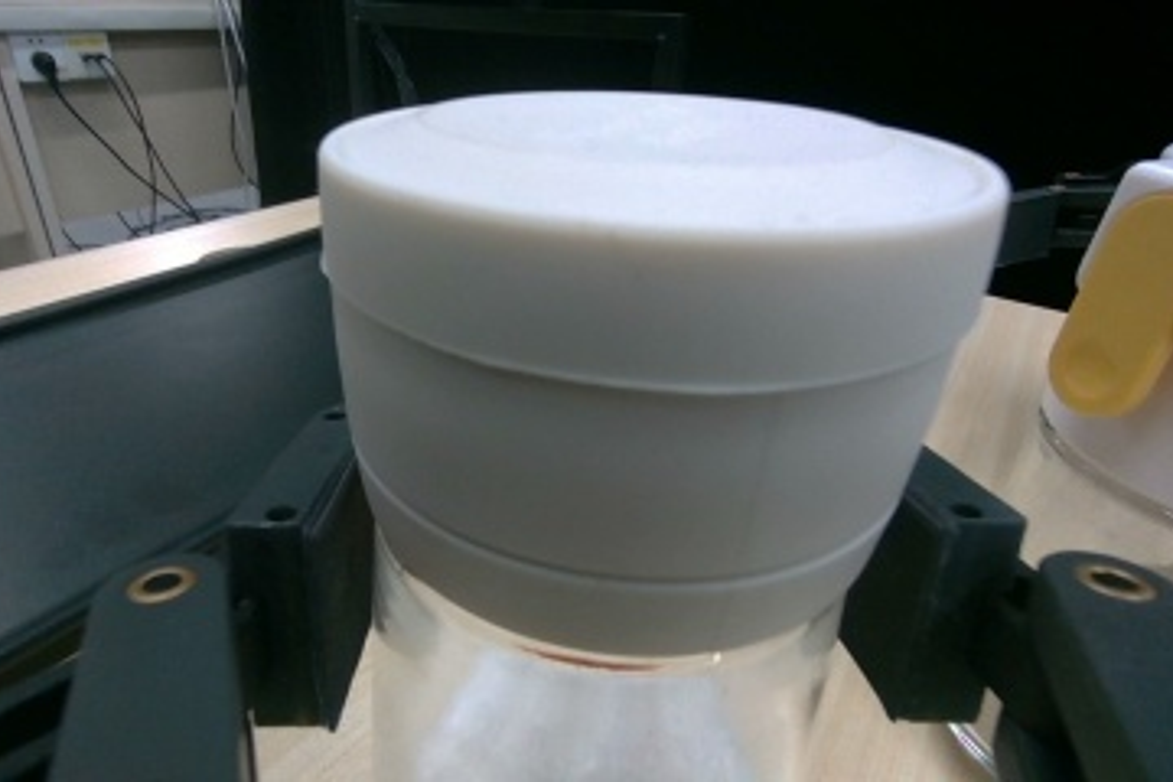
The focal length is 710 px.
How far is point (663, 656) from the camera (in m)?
0.062
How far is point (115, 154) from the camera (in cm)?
142.3
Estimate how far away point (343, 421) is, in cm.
9.2
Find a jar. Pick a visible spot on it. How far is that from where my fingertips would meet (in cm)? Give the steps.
Where the fingertips would meet: at (598, 431), depth ≈ 11.2 cm
Jar: at (659, 392), depth ≈ 5.0 cm
Forward = object depth - fingertip depth = 5.0 - 11.2 = -6.2 cm
Right of the fingertips ≈ -0.2 cm
Down from the fingertips ≈ -0.6 cm
Total distance = √(forward² + right² + down²) = √((-6.2)² + (-0.2)² + (-0.6)²) = 6.2 cm
